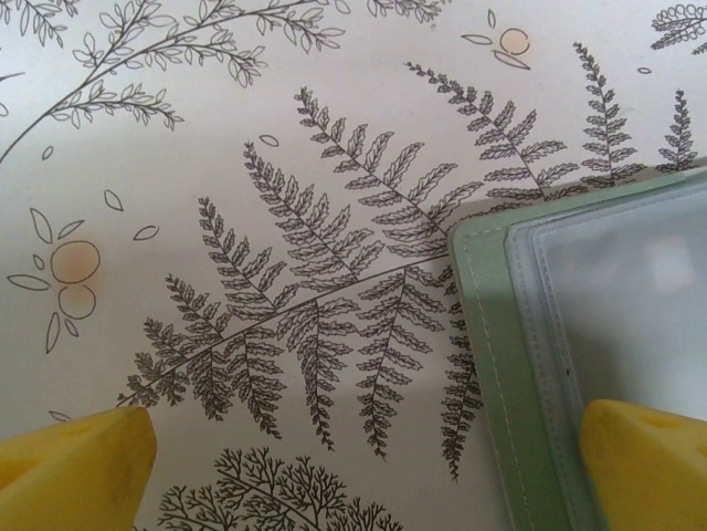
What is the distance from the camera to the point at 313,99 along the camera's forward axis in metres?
0.110

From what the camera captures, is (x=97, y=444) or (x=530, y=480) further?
(x=530, y=480)

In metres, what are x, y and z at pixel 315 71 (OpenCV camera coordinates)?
(-0.011, -0.050, 0.111)

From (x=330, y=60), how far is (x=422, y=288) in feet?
0.207

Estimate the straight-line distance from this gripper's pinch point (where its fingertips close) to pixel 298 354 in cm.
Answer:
2.4

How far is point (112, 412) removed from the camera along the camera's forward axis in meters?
0.086

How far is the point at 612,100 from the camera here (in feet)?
0.355

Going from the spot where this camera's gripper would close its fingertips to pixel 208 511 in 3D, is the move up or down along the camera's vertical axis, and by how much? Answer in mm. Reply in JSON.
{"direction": "down", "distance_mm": 25}

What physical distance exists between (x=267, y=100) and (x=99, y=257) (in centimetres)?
5.9

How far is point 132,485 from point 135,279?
47 millimetres

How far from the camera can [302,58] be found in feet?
0.365

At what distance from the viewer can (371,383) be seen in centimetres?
10.4

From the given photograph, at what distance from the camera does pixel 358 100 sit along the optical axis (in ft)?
0.361

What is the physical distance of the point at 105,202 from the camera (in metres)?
0.109

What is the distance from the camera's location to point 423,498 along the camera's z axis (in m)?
0.102

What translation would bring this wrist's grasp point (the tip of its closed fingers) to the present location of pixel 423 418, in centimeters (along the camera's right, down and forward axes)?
(1.4, 0.2, 0.9)

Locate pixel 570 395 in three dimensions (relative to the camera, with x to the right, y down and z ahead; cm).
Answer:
(4.9, 3.0, 9.8)

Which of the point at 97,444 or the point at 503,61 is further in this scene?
the point at 503,61

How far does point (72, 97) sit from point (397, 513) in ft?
0.438

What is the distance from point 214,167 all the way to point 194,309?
3.6 cm

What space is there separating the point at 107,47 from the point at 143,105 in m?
0.019

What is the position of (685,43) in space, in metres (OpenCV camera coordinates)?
(0.084, -0.057, 0.109)

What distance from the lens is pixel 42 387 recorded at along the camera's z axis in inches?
4.17

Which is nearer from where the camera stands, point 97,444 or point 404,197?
point 97,444

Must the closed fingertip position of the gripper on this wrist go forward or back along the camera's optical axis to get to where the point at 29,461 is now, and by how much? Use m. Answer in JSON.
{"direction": "back", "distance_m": 0.023}
